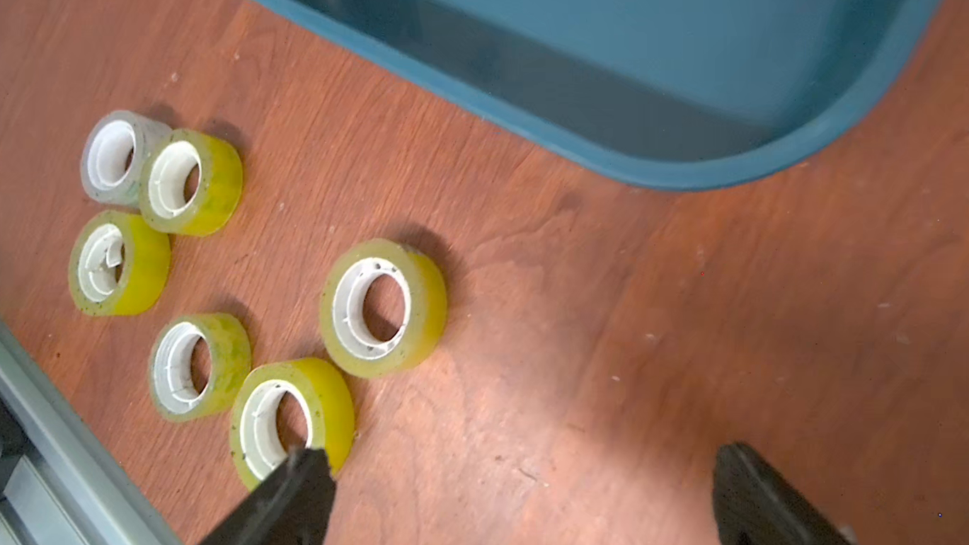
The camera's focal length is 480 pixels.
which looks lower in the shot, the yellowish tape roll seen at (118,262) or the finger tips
the finger tips

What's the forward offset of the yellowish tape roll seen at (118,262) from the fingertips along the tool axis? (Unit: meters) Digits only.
0.144

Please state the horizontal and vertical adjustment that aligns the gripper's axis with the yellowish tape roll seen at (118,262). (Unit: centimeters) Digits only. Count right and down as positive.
(-21.5, 4.6)

